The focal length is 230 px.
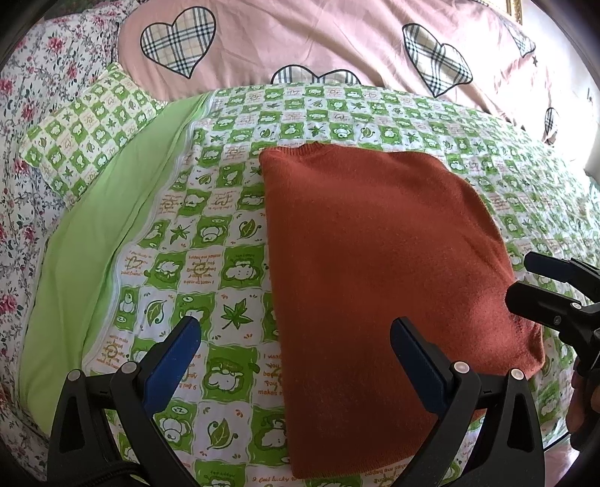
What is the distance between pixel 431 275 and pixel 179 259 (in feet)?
0.751

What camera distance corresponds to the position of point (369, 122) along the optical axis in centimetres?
33.9

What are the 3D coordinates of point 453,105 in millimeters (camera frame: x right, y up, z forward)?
(385, 357, 382)

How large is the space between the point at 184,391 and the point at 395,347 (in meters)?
0.153

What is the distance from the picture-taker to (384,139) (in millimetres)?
323

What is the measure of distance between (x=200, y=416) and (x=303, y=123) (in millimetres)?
404

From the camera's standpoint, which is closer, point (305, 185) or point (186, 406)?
point (186, 406)

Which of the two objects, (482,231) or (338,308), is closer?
(338,308)

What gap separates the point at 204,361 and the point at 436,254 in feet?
0.656

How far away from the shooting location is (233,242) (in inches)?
8.93

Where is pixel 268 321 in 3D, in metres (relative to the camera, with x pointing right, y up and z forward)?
(-0.021, -0.055, 0.178)

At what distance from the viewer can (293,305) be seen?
0.480 feet

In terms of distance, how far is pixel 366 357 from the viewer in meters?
0.125

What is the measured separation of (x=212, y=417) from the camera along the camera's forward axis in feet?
0.420

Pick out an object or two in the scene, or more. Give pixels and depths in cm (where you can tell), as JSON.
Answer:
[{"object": "green checked bedspread", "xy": [210, 240], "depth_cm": 23.0}, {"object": "plain green strip", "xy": [94, 240]}, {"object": "green checked pillow", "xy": [86, 127]}, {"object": "rust-orange knit garment", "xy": [379, 270], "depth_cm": 15.3}, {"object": "floral sheet", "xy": [23, 112]}]

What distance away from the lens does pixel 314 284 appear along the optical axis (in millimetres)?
151

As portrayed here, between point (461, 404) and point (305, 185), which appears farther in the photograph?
point (305, 185)

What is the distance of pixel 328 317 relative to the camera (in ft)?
0.457
